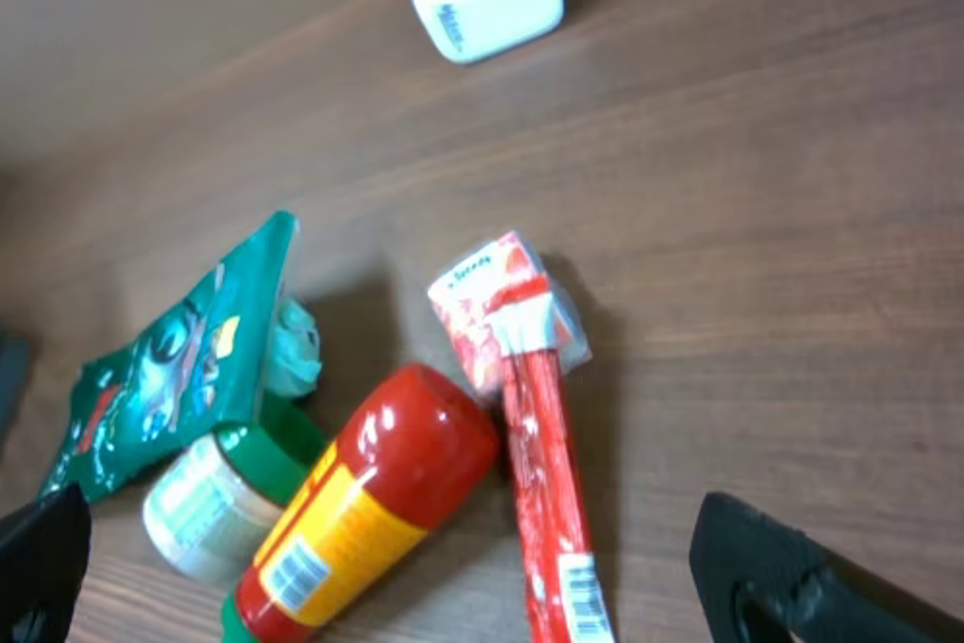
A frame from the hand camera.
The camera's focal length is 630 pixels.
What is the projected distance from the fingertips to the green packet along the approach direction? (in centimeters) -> approximately 23.6 centimetres
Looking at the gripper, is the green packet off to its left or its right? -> left
